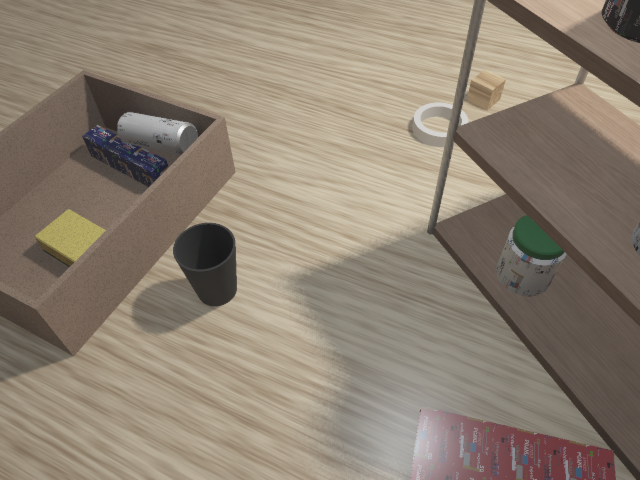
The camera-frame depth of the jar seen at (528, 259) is 70 centimetres.
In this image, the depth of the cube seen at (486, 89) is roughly 102 centimetres.
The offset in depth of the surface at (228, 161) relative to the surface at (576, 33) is 44 centimetres.
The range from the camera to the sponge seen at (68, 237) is 82 centimetres.
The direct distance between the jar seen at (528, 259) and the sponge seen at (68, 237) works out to 66 centimetres.
